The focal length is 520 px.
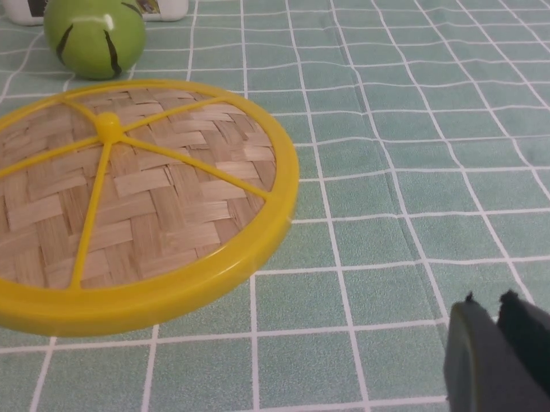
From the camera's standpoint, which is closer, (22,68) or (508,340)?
(508,340)

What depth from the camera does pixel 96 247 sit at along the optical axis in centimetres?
26.5

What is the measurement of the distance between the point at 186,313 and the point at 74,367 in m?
0.057

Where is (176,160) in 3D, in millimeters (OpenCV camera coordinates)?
(-57, -27, 305)

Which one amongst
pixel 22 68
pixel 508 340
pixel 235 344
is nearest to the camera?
pixel 508 340

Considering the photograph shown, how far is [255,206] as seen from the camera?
11.58 inches

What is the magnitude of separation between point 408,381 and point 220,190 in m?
0.142

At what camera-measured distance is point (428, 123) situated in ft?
1.302

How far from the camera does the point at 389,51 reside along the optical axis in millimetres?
485

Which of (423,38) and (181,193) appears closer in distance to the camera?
(181,193)

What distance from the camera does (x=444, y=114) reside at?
1.334ft

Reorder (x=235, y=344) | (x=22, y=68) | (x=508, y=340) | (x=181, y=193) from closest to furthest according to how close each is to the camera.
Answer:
(x=508, y=340) → (x=235, y=344) → (x=181, y=193) → (x=22, y=68)

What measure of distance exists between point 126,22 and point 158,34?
0.102 metres

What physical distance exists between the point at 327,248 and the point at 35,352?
159mm

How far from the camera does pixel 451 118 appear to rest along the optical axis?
40.3 cm

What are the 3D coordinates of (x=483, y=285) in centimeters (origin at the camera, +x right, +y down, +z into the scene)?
(11.3, 4.3, 27.9)

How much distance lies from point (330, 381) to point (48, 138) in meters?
0.222

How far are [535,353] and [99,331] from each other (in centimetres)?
21.3

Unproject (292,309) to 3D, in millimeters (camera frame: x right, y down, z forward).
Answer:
(9, 54, 269)

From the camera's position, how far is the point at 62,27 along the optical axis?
395 mm

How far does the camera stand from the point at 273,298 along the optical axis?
0.898 ft

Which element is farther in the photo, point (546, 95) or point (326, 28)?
point (326, 28)

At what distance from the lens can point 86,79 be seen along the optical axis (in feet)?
1.445
